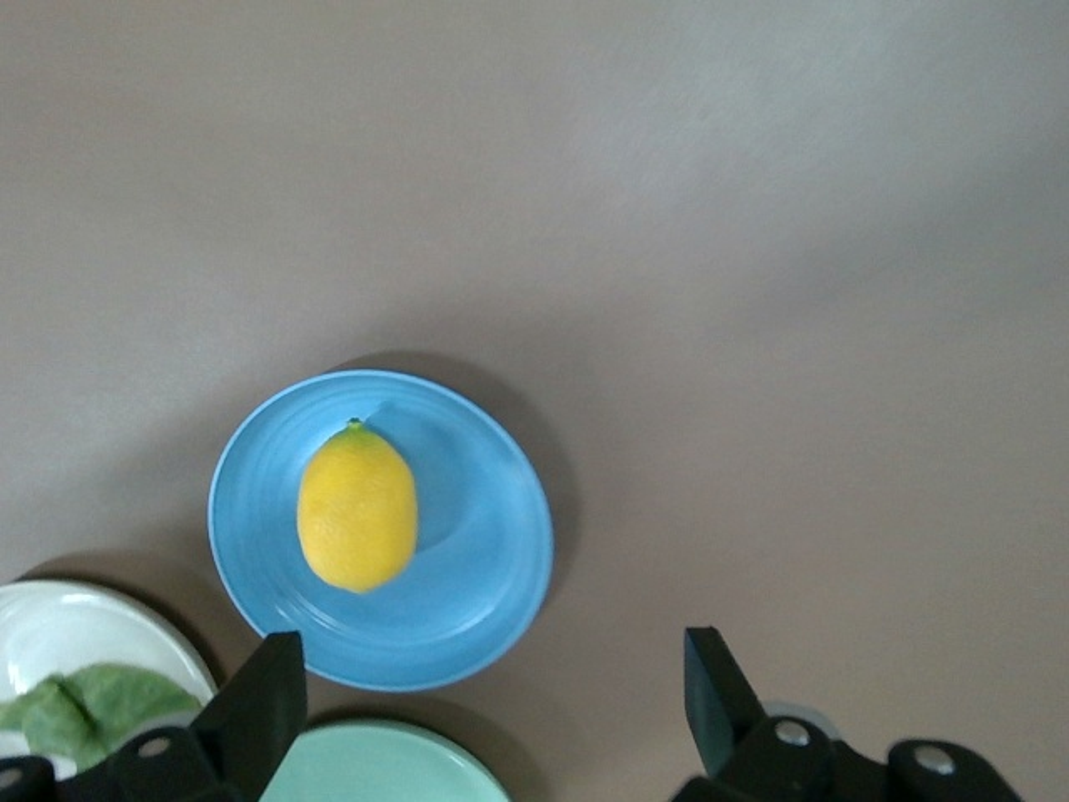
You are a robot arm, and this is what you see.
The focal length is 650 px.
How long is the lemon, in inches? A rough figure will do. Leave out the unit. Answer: 4
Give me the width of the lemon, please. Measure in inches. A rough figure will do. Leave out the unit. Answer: 2
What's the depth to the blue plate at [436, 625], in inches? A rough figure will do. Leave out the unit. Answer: 15
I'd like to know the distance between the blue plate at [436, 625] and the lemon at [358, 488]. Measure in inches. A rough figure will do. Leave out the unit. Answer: 5
